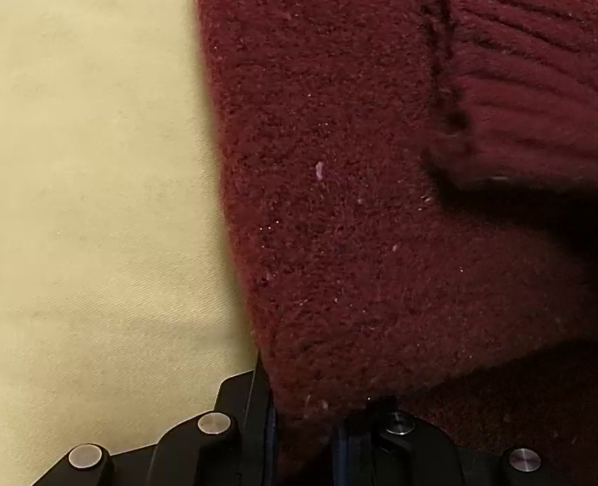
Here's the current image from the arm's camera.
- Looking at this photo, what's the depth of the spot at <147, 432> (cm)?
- About 8.8 centimetres.
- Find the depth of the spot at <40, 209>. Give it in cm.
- About 9.7 centimetres.
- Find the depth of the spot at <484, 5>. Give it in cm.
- About 9.8 centimetres.
